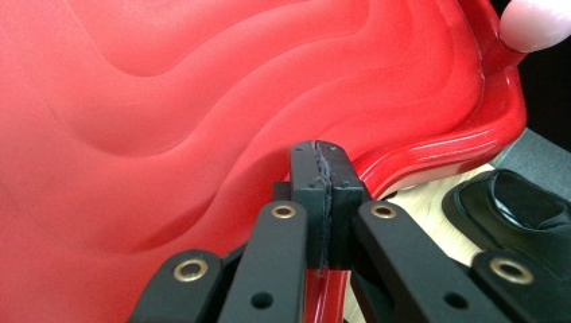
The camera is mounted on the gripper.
<question>Point (237, 154) or point (76, 256): which one is nearer the camera?</question>
<answer>Point (76, 256).</answer>
<question>point (112, 250) vs point (523, 249), which is further away</question>
<answer>Point (523, 249).</answer>
<question>Please determine how far apart point (171, 154) and point (523, 249) are. Round it.</question>
<answer>47cm.</answer>
<question>Distance from camera to point (356, 154) minus distance to point (171, 154): what is it? Round it.</question>
<answer>3cm.</answer>
<question>How far is point (369, 65) from where the picture was taken? Round it.</question>
<answer>14cm.</answer>
